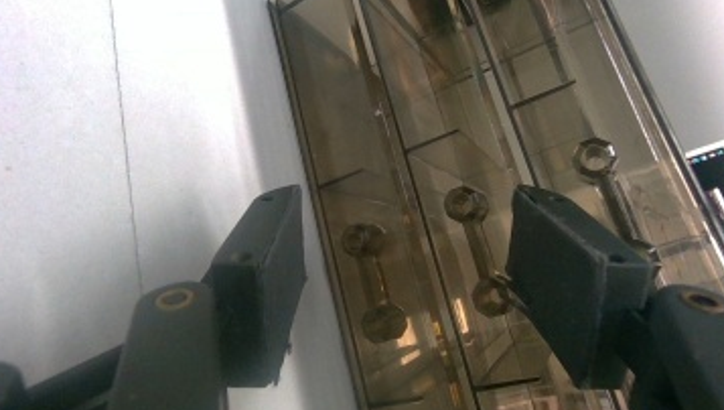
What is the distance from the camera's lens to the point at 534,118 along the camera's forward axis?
118mm

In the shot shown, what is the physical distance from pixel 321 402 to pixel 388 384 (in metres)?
0.021

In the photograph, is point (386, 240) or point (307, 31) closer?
point (386, 240)

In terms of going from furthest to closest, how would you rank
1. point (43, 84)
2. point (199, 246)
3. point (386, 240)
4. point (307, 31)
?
point (307, 31) > point (386, 240) > point (199, 246) > point (43, 84)

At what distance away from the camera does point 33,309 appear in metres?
0.072

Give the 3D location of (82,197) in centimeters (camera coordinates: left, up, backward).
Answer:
(5.3, 0.1, -8.4)

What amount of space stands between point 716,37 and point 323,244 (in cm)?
147.6

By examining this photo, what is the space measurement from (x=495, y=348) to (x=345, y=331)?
0.151 feet

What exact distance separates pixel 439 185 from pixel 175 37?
0.085 meters

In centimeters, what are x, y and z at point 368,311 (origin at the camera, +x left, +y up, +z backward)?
(-0.2, -3.3, -13.6)

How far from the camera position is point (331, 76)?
0.152 m

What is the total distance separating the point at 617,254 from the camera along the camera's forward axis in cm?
6.7

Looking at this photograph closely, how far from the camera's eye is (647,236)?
10.2cm

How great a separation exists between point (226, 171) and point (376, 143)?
0.157 feet

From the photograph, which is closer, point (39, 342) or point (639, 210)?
point (39, 342)

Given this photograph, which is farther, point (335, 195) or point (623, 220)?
point (335, 195)

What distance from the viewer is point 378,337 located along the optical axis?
0.134 m

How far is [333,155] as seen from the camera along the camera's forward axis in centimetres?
14.9

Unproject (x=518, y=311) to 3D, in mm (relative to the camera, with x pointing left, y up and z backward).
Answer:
(-41, -28, -116)

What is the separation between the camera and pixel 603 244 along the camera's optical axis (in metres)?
0.071

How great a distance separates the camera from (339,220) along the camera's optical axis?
145 millimetres

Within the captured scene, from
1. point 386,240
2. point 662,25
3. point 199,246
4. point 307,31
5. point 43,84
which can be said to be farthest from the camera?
point 662,25

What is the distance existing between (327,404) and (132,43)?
0.354 feet
